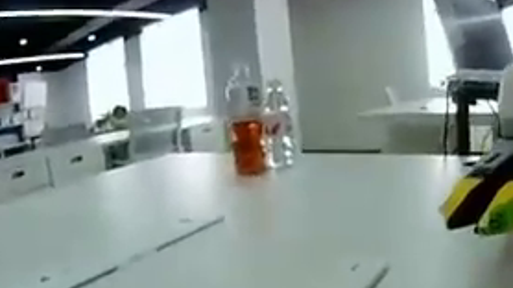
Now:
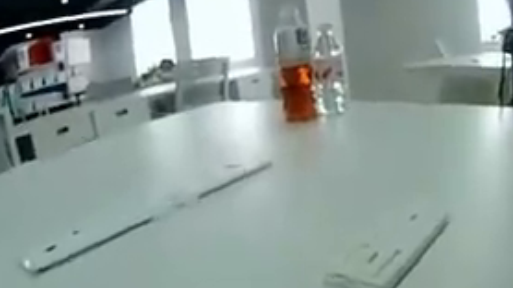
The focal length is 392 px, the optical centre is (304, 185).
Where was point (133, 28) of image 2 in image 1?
[89, 73]
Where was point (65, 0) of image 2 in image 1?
[24, 41]
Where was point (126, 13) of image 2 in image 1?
[82, 57]
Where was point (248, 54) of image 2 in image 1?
[200, 103]
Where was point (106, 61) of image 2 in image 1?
[61, 106]
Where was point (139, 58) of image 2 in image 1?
[93, 103]
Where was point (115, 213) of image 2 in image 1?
[77, 263]
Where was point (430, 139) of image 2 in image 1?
[374, 191]
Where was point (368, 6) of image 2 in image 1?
[319, 55]
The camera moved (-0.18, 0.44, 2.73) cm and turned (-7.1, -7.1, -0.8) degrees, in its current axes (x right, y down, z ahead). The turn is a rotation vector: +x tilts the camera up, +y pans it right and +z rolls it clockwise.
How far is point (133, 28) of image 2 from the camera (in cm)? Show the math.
Match in image 1: (89, 73)
Lens distortion: too large to triangulate
Depth ≈ 589.4 cm
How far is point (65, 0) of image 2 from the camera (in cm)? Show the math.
Match in image 1: (24, 41)
Lens distortion: too large to triangulate
Depth ≈ 502.9 cm
